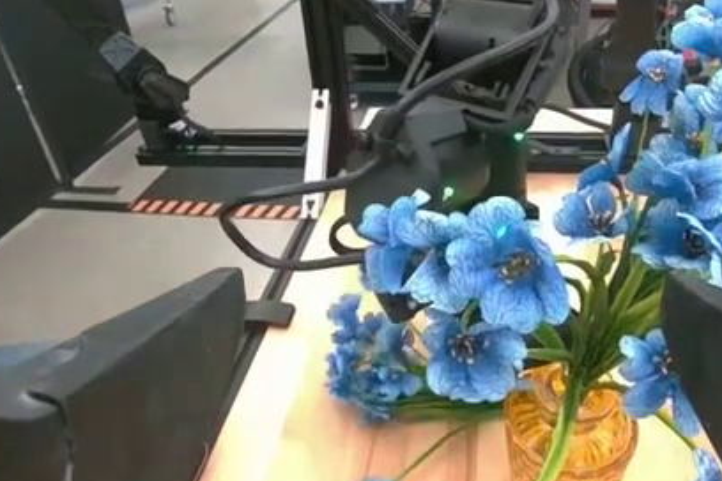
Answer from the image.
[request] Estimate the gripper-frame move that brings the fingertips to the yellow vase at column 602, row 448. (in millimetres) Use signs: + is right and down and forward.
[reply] 95, 178, 139
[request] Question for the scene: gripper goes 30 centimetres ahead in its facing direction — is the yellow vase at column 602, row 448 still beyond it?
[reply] No
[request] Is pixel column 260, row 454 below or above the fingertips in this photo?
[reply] Below
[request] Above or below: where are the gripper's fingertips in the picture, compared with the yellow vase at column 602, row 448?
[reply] Above
